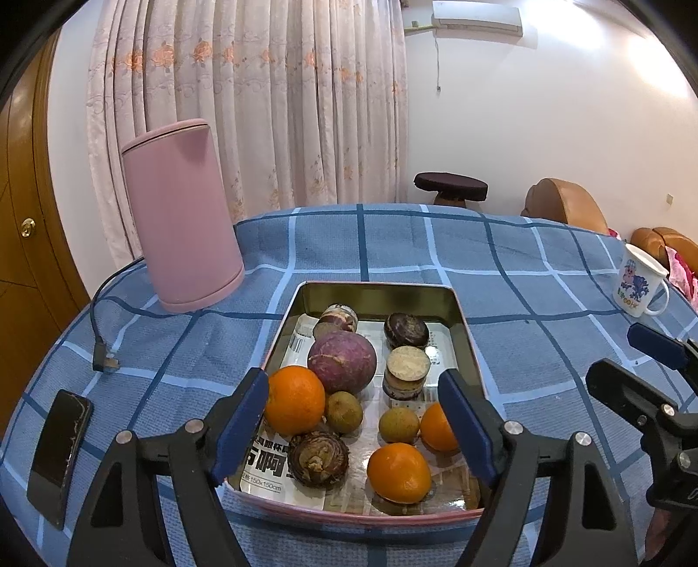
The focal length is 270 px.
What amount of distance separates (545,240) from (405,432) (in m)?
0.429

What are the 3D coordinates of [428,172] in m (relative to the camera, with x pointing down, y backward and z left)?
(-1.253, -2.328, -0.743)

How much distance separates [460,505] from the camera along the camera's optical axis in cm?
12.4

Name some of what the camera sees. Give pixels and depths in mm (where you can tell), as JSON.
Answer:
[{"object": "purple round fruit", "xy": [342, 361], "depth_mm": 176}, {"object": "pink kettle", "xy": [183, 218], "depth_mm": 250}, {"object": "phone", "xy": [58, 454]}, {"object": "pink tin box", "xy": [467, 344], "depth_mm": 193}]

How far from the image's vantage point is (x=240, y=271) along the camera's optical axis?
34.8cm

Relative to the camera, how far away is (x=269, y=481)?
14.0 centimetres

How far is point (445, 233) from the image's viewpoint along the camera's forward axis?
390 mm

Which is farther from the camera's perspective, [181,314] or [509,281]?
[509,281]

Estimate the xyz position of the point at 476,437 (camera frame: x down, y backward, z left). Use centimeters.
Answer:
(4.4, -7.2, -4.0)

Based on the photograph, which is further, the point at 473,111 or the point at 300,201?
the point at 473,111

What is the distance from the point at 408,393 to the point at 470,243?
287 mm

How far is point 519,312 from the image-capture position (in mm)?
283

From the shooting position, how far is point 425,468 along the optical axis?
0.428ft

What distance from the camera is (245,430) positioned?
0.268ft

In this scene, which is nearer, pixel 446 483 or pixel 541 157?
pixel 446 483

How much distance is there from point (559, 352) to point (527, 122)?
2553 millimetres

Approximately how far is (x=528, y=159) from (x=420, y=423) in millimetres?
2652

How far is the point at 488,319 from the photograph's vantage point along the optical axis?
10.84 inches
